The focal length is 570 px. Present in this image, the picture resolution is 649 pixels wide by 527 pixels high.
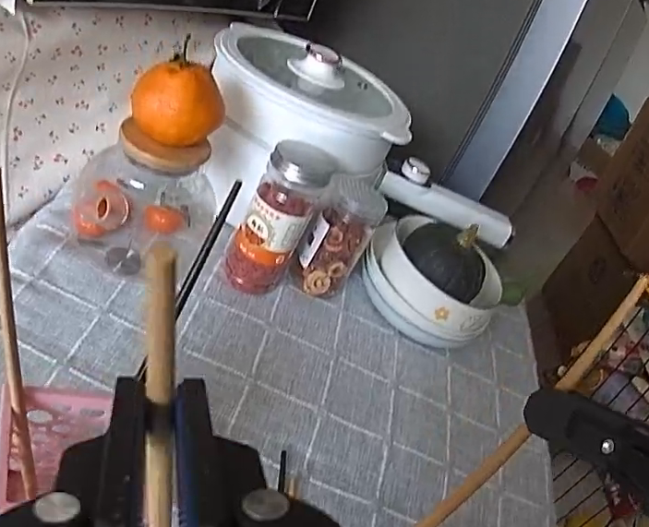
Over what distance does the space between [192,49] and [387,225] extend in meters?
0.356

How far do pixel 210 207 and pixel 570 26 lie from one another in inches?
23.80

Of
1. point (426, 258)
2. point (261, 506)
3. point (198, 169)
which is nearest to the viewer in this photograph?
point (261, 506)

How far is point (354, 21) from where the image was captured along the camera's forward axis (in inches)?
36.83

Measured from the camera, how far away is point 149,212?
0.557 metres

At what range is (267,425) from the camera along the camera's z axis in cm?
45.5

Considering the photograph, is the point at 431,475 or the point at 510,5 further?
the point at 510,5

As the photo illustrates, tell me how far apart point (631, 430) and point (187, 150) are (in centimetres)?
40.5

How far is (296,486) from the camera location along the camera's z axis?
42.4 cm

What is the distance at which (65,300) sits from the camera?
44.7 centimetres

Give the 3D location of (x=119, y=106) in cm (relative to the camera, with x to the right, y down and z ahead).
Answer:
(-26.0, -20.7, 68.4)

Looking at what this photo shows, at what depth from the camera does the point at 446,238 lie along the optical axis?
0.607 metres

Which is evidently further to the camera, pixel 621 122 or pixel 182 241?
pixel 621 122

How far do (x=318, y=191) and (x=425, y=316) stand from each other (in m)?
0.187

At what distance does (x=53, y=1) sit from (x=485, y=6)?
640 mm

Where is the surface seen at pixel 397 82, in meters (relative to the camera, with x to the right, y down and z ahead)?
(0.135, -0.300, 0.931)

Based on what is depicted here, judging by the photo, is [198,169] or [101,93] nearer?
[198,169]

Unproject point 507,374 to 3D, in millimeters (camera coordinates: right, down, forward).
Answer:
(231, 132, 668)

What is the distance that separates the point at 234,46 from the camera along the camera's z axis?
57.8cm

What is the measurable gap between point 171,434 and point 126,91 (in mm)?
666

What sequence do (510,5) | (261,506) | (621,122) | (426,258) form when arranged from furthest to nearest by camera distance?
(621,122) > (510,5) > (426,258) > (261,506)

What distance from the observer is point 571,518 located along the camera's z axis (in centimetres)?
71.4

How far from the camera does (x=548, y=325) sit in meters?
1.416
